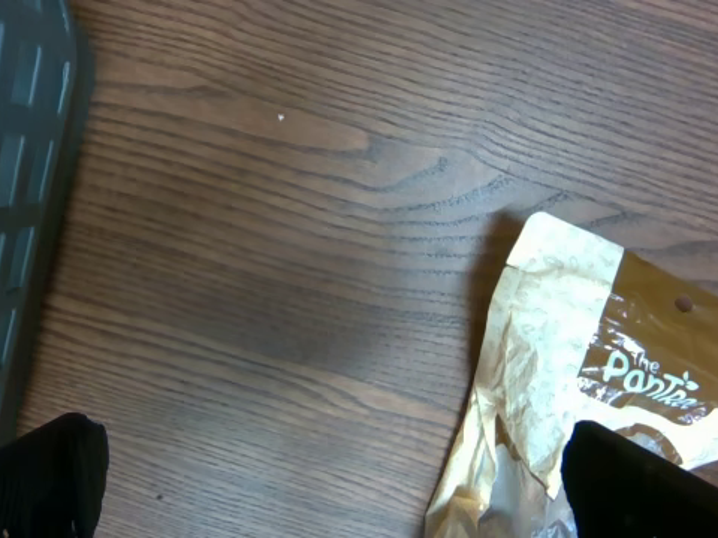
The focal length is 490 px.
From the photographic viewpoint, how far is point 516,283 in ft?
0.715

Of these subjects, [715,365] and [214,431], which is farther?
[214,431]

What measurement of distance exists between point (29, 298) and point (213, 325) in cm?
8.5

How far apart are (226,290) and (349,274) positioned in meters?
0.063

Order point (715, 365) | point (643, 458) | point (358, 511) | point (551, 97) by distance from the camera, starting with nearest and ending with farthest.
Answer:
point (643, 458) → point (715, 365) → point (551, 97) → point (358, 511)

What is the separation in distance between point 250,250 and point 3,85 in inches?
4.81

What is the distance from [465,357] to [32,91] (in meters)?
0.224

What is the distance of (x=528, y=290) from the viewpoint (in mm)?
216

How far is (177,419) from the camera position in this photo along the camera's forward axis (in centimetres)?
25.5

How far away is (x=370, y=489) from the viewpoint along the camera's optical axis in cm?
26.6

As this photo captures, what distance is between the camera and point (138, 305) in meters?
0.244

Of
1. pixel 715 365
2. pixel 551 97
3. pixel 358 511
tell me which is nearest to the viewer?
pixel 715 365

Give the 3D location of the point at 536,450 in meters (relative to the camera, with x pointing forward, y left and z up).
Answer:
(0.215, -0.077, -0.079)

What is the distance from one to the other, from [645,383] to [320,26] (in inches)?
8.45

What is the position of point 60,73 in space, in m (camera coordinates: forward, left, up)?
(0.187, 0.120, 0.079)

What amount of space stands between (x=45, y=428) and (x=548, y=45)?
0.824 feet

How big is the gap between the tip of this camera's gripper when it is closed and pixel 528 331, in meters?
0.143

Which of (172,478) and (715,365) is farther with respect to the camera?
(172,478)

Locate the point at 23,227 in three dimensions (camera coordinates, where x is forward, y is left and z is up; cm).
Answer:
(18.7, 13.6, 1.7)

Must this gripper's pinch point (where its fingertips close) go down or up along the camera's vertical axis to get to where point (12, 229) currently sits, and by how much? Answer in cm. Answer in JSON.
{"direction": "up", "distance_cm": 4.9}

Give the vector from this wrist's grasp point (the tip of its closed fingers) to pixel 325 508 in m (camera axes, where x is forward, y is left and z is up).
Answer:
(0.171, 0.012, -0.099)

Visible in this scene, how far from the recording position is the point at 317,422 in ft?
0.848

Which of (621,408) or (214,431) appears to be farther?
(214,431)

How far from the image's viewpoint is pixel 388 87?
0.235m

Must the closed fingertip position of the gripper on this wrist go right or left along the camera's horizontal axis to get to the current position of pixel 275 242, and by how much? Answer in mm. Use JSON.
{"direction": "left", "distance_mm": 35}

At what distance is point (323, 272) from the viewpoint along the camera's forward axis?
24.6 centimetres

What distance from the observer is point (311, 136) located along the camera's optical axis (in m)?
0.237
